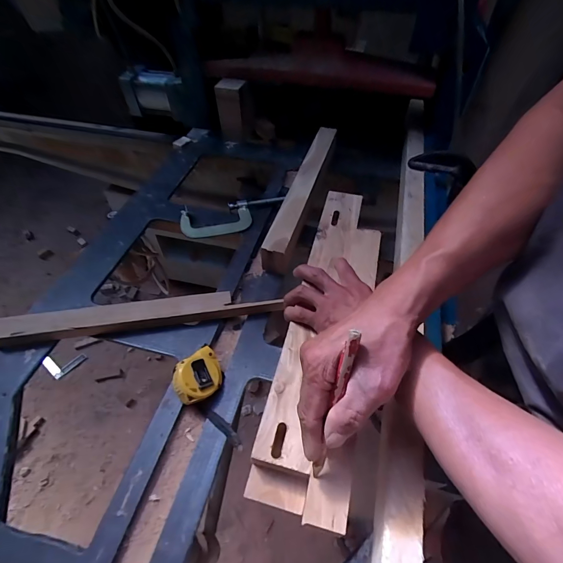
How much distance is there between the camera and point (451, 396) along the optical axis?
0.823 ft

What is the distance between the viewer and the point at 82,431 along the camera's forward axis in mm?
1163

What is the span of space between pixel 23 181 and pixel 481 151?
7.889 feet

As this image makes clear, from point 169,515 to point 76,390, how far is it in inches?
44.16

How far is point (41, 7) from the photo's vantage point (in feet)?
2.76

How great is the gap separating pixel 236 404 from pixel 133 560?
0.563ft

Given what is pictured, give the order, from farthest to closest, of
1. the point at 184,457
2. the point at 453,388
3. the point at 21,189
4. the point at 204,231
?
the point at 21,189
the point at 204,231
the point at 184,457
the point at 453,388

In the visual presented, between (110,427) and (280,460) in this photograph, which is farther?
(110,427)

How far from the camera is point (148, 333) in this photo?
18.61 inches

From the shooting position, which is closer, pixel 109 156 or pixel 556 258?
pixel 556 258

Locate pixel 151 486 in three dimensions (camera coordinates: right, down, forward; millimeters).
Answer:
(-140, 220, 361)

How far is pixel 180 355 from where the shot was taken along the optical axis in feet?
1.49

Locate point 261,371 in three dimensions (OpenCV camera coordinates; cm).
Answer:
(-2.7, 11.7, 44.0)

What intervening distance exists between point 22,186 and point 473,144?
2381mm

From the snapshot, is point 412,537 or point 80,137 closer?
point 412,537

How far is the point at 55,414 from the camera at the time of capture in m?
1.19

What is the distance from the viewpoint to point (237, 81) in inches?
28.26

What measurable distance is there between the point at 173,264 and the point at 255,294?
0.92m

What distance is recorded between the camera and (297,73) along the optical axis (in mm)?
665

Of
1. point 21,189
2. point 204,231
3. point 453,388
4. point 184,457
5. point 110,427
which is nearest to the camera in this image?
point 453,388

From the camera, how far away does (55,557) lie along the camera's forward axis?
1.042 feet

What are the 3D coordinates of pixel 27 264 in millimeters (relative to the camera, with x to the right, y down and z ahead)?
(-1200, -82, 1586)

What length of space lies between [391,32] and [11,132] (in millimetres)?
1150
